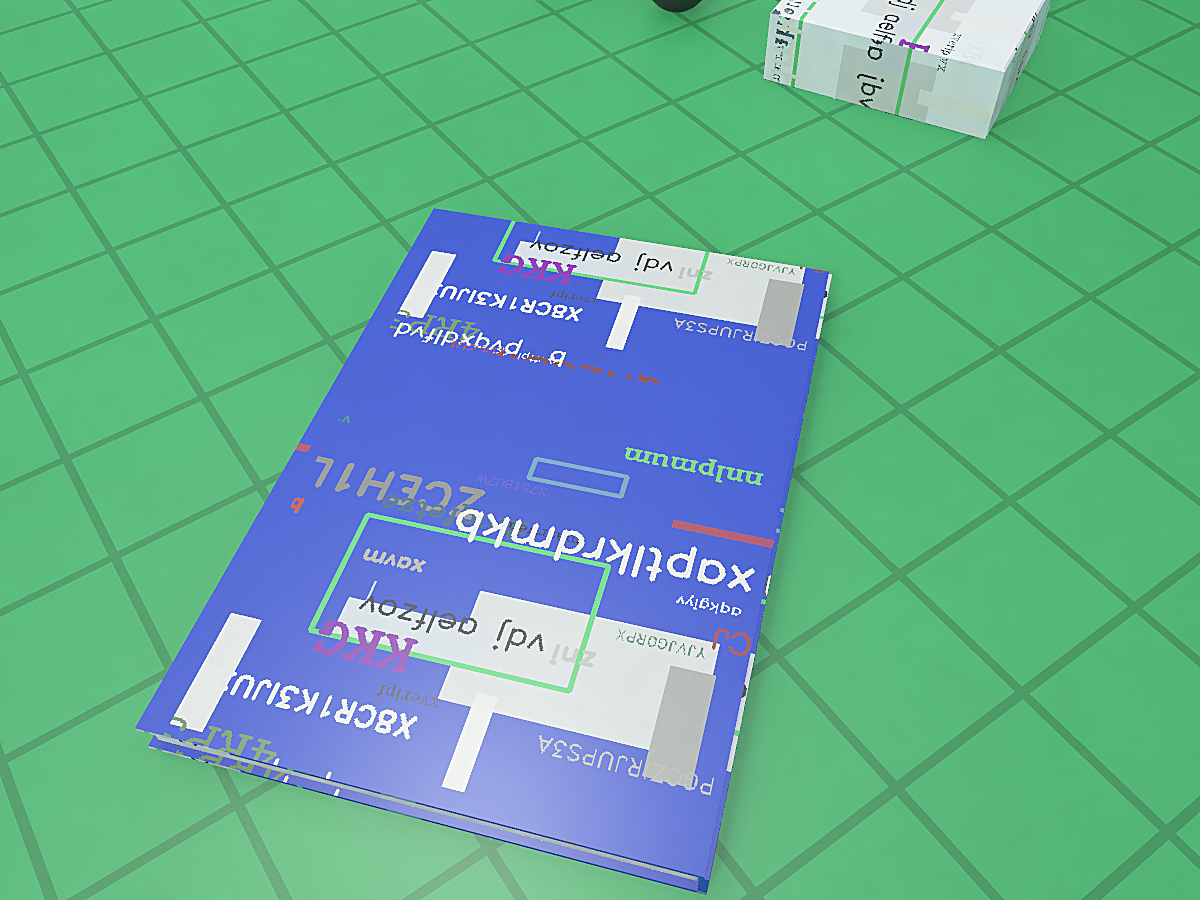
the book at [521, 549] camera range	27 cm
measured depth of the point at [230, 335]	34 cm
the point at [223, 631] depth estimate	26 cm
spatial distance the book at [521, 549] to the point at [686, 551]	4 cm
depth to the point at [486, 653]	26 cm
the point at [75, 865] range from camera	24 cm
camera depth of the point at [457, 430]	30 cm
